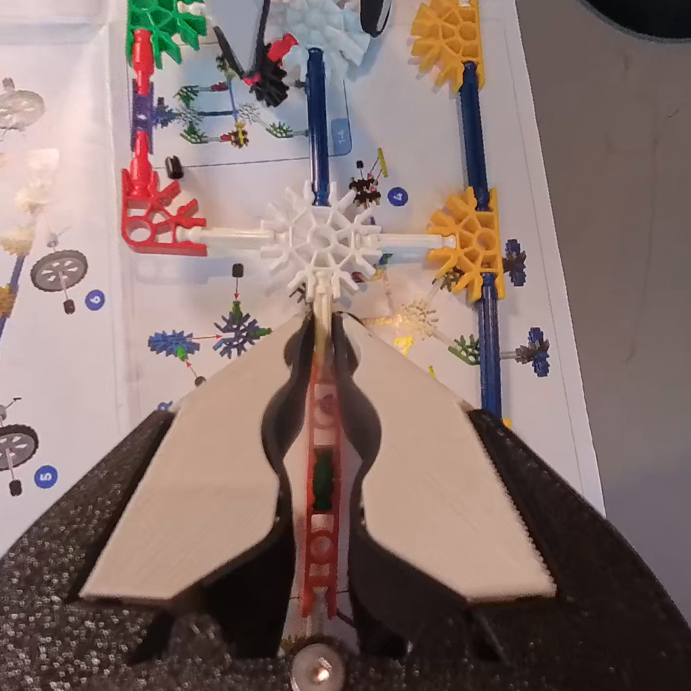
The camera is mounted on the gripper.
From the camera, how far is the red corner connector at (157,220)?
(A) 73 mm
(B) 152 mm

(B)

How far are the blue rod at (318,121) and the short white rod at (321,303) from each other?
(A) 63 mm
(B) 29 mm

(A)

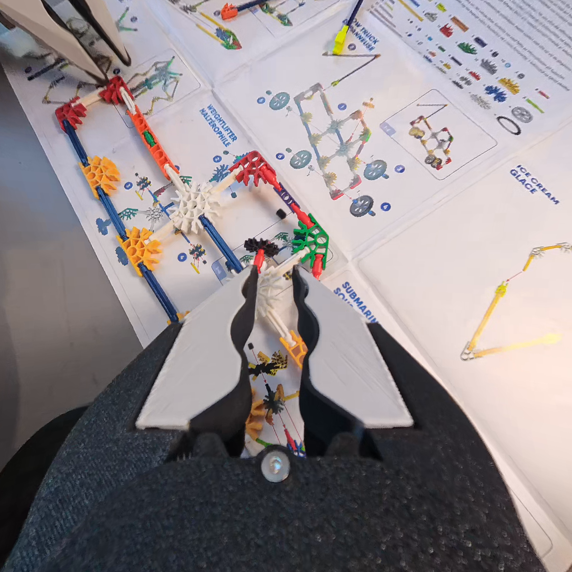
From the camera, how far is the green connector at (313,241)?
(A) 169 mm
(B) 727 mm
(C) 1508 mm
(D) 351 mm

(A)

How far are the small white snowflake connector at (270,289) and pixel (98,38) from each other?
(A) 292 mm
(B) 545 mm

(A)

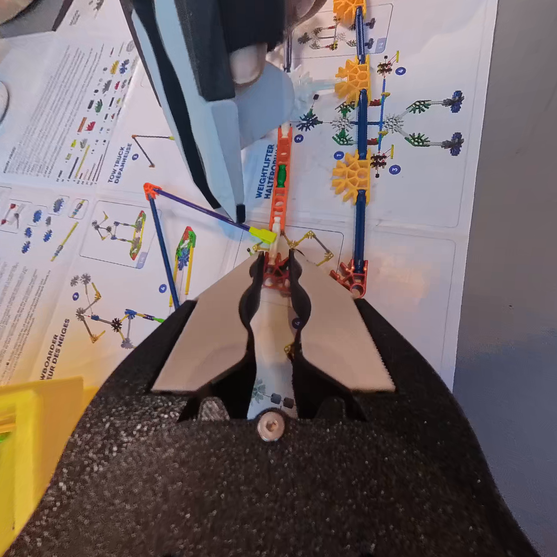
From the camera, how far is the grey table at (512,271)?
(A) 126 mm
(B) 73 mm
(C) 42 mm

(A)

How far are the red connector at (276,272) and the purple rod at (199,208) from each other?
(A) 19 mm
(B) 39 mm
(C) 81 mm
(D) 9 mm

(C)

